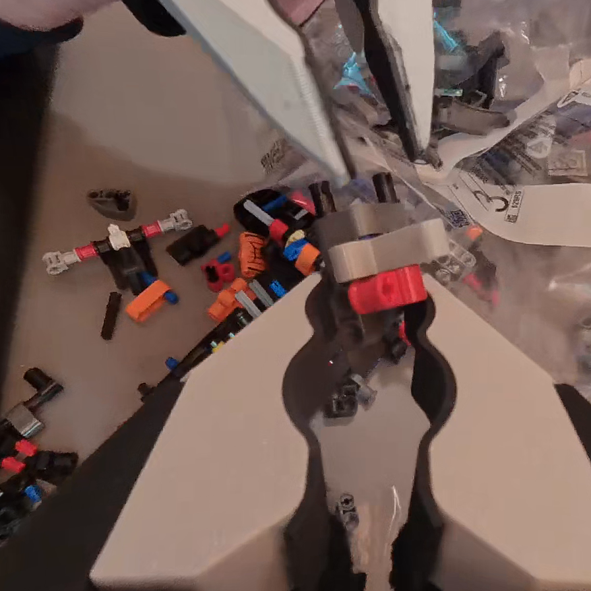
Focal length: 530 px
From where the camera stands, is pixel (177, 524) or pixel (146, 59) closer?
Pixel (177, 524) is closer to the camera.
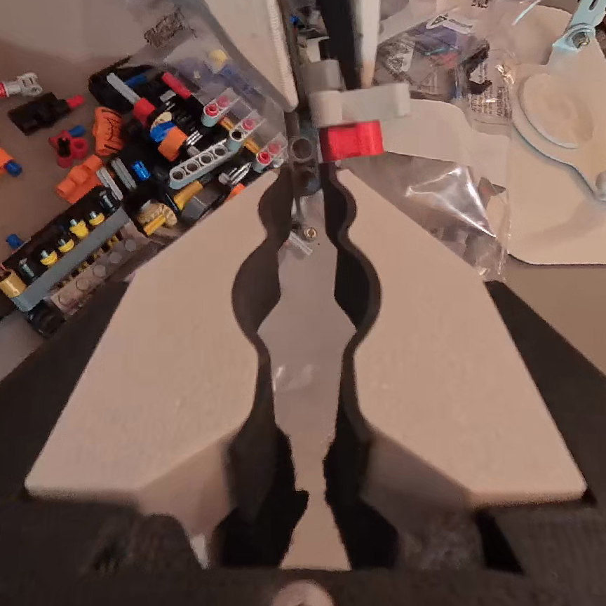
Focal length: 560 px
From where the camera stands, is pixel (337, 125) or pixel (227, 484) closer?
Pixel (227, 484) is closer to the camera.
